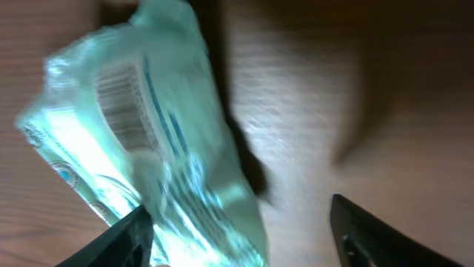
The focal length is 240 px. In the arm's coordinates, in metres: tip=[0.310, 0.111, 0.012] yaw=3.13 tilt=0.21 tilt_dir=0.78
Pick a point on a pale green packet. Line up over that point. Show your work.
Pale green packet: pixel (122, 123)
Where the gripper would land: (234, 220)
Gap right in the picture ≈ -0.033 m
Gap up in the picture ≈ 0.046 m
Picture right, in the arm's axes = (cos(yaw), sin(yaw)) = (cos(3.13), sin(3.13)) = (-1.000, 0.012)
Picture up, in the arm's axes = (-sin(yaw), cos(yaw)) = (-0.012, -1.000)
Move = gap right × picture right + gap up × picture up = -0.033 × (-1.000, 0.012) + 0.046 × (-0.012, -1.000) = (0.032, -0.046) m
Goal = tip + move = (0.310, 0.111) + (0.032, -0.046) = (0.342, 0.065) m
Length of the move = √(0.032² + (-0.046)²) = 0.056 m
Lined up before moving (within 0.02 m)? 0.056 ≥ 0.02, so no
